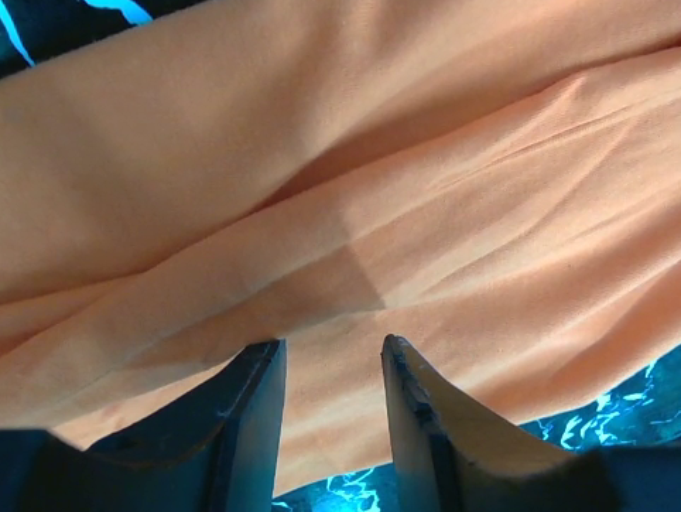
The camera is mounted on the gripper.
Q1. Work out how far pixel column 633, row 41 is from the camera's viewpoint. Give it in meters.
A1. 0.130 meters.

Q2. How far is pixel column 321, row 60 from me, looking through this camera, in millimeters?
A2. 108 millimeters.

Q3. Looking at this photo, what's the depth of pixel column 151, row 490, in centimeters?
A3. 4.6 centimeters.

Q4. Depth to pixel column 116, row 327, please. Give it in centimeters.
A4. 12.9 centimeters.

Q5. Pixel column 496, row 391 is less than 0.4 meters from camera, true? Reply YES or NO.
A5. YES.

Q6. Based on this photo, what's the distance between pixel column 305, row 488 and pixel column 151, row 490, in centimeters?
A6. 20.0 centimeters.

